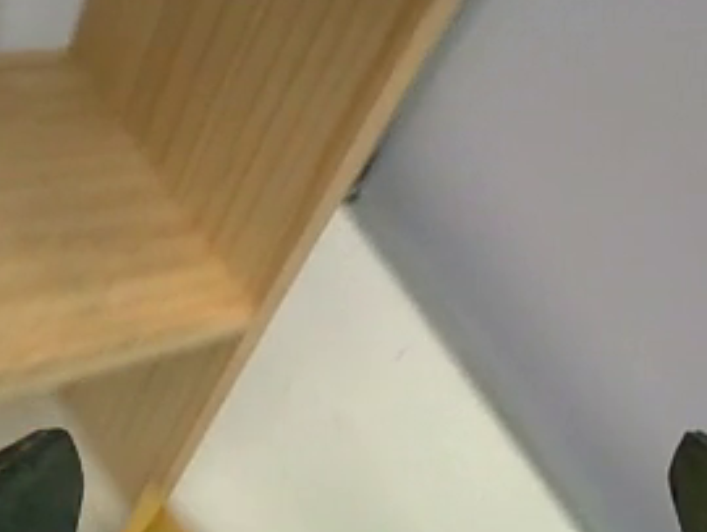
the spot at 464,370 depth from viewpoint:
87.4cm
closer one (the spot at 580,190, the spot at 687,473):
the spot at 687,473
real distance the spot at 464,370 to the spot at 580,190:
18.1cm
